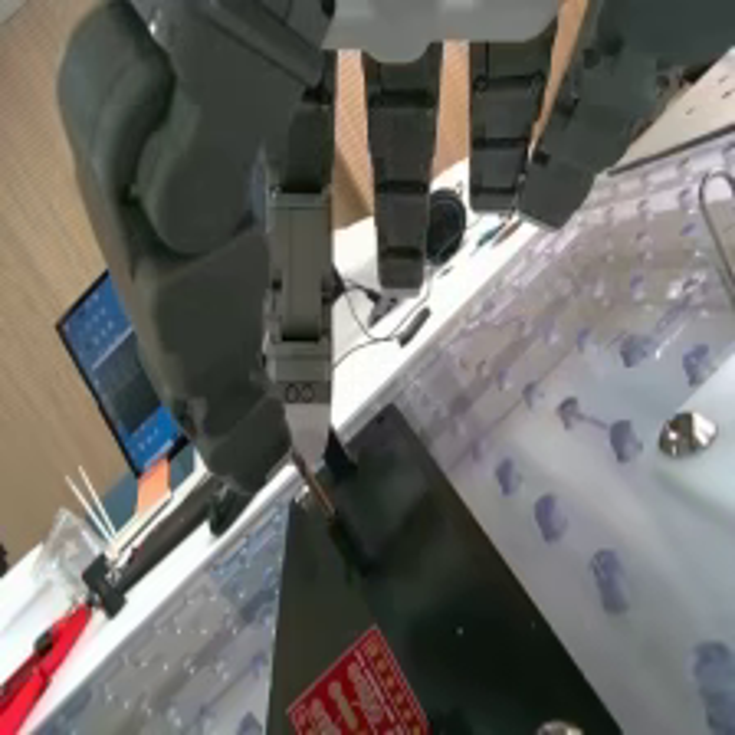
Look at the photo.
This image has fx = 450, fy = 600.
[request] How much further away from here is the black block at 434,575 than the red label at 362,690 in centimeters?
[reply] It's 3.7cm deeper.
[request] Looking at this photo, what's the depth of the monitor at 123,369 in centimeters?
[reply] Maybe 93.8cm.
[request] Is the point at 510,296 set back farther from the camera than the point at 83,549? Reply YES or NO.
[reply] NO
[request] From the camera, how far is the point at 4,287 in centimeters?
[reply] It's 256.1cm away.
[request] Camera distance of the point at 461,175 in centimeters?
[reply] Maybe 98.9cm.
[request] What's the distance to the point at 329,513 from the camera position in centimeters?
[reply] That's 14.2cm.
